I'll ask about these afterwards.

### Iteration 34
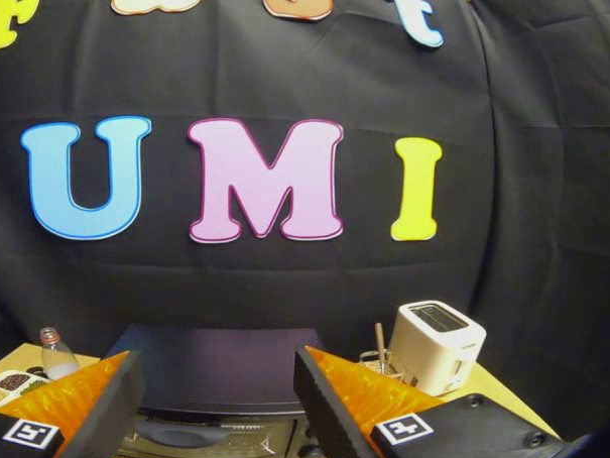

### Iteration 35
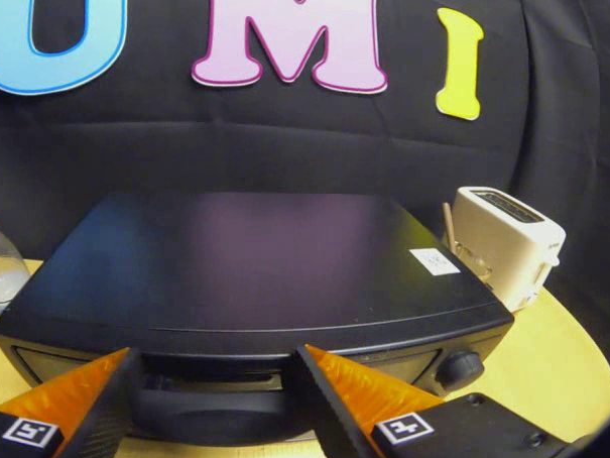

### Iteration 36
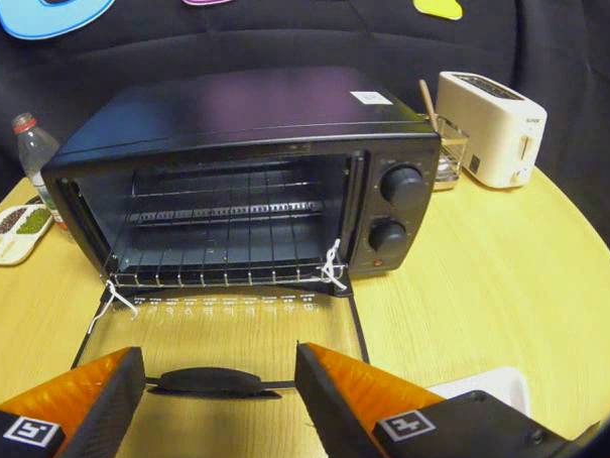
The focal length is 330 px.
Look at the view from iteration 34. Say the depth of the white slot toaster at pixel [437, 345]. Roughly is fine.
57 centimeters

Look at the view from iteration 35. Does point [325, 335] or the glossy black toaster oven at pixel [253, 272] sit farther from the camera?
the glossy black toaster oven at pixel [253, 272]

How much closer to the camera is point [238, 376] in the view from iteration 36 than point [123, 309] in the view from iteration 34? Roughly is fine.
42 centimeters

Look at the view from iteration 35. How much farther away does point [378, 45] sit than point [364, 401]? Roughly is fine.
43 centimeters

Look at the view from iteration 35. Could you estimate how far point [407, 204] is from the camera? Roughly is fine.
73 centimeters

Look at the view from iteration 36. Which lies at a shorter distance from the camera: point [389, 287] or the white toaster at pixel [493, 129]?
point [389, 287]

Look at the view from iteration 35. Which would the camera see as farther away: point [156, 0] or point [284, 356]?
point [156, 0]

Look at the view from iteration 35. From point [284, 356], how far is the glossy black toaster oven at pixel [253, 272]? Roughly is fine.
7 centimeters

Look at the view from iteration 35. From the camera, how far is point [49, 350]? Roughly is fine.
11 centimeters

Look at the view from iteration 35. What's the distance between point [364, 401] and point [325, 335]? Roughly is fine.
6 centimeters

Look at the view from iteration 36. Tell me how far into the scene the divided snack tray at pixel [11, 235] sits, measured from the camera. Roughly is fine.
37 centimeters

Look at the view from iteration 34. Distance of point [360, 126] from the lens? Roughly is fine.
75 centimeters

